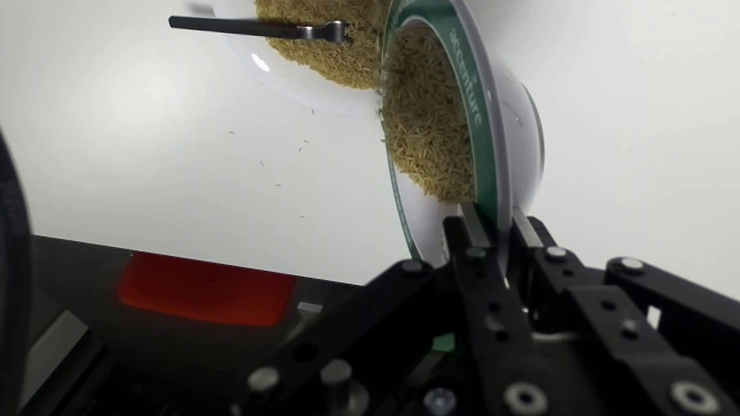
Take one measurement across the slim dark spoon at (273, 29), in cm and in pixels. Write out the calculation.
Real size ≈ 15.8 cm
Edge pixels: (170, 27), (345, 32)
Apparent size = √((345 − 170)² + (32 − 27)²) = 175 px
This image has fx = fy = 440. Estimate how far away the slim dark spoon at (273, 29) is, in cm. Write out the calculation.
Distance from the camera = focal length × real size / apparent size = 440 × 15.8 / 175 = 39.7 cm
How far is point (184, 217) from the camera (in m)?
0.742
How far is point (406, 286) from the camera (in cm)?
11.5
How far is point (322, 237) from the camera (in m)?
0.673
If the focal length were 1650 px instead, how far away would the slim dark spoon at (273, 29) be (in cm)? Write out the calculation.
Distance from the camera = focal length × real size / apparent size = 1650 × 15.8 / 175 = 149.0 cm
